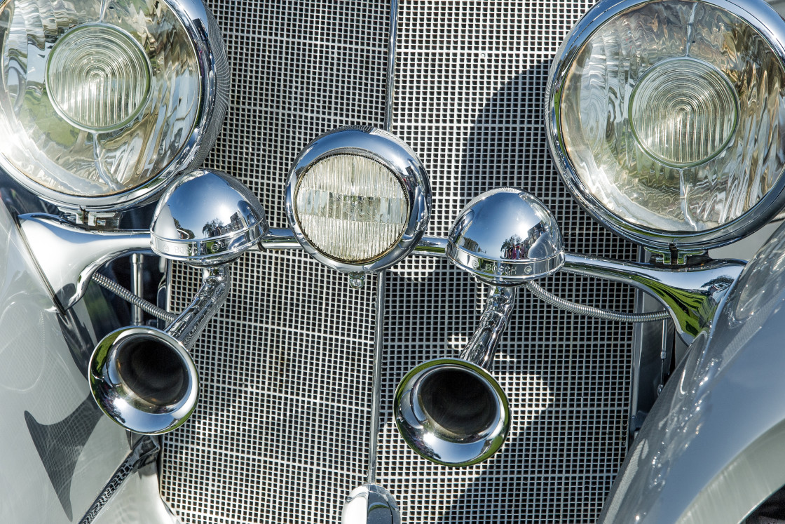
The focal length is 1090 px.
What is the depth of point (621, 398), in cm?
157.3
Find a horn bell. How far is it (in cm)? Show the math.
Position in the image: (451, 412)
Opposite edges: (398, 386), (505, 437)
Size in the image = sqrt((505 - 398)^2 + (437 - 386)^2) = 119 px
True size: about 14.1 cm
Distance = focal length * true size / size in the image = 1090 * 14.1 / 119 = 129.2 cm
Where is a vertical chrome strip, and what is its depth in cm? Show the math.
Position in the image: (376, 374)
Opposite edges: (371, 483), (383, 269)
Size in the image = sqrt((383 - 371)^2 + (483 - 269)^2) = 214 px
True size: about 30.3 cm
Distance = focal length * true size / size in the image = 1090 * 30.3 / 214 = 154.3 cm
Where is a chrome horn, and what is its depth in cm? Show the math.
Position in the image: (465, 384)
Opposite edges: (437, 461), (523, 192)
Size in the image = sqrt((523 - 437)^2 + (461 - 192)^2) = 282 px
True size: about 33.1 cm
Distance = focal length * true size / size in the image = 1090 * 33.1 / 282 = 127.9 cm
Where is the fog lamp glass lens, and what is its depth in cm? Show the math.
Position in the image: (351, 207)
Opposite edges: (298, 182), (403, 233)
Size in the image = sqrt((403 - 298)^2 + (233 - 182)^2) = 117 px
True size: about 13.4 cm
Distance = focal length * true size / size in the image = 1090 * 13.4 / 117 = 124.8 cm
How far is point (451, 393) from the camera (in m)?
1.31
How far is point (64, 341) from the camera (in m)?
1.54
